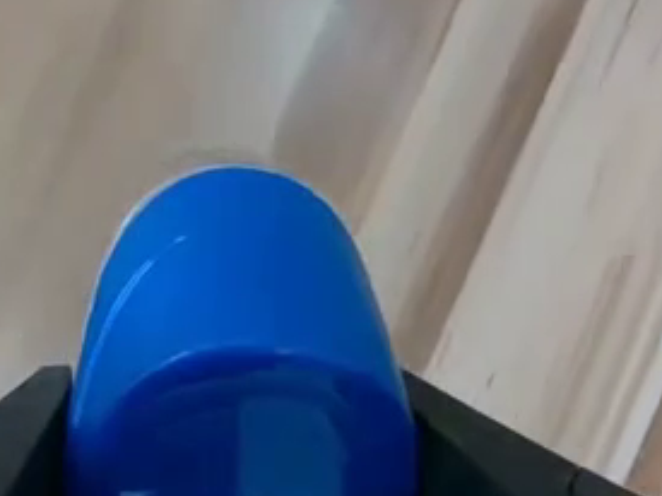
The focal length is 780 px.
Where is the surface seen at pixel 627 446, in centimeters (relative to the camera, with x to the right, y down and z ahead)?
(11.0, 7.6, 32.5)

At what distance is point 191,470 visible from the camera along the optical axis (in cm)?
7.9

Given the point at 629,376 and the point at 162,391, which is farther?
the point at 629,376

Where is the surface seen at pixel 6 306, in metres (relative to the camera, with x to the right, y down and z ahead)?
(-0.119, 0.022, 0.270)

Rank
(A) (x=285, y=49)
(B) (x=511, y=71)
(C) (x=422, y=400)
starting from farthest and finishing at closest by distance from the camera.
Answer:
(B) (x=511, y=71) > (A) (x=285, y=49) > (C) (x=422, y=400)

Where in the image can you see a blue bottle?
[237, 432]

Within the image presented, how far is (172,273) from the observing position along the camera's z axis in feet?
0.293

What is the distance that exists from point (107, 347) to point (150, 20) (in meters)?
0.225

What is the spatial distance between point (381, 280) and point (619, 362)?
0.098m

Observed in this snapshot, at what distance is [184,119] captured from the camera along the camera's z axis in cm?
28.7

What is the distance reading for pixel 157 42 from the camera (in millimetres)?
285

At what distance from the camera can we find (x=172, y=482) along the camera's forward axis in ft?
0.259

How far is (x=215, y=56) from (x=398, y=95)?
0.070 metres

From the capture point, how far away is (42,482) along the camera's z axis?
0.074m

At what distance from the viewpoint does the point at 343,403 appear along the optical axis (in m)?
0.082

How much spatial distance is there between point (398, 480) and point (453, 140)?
0.779 feet

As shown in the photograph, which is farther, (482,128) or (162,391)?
(482,128)

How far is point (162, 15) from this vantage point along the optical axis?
285mm
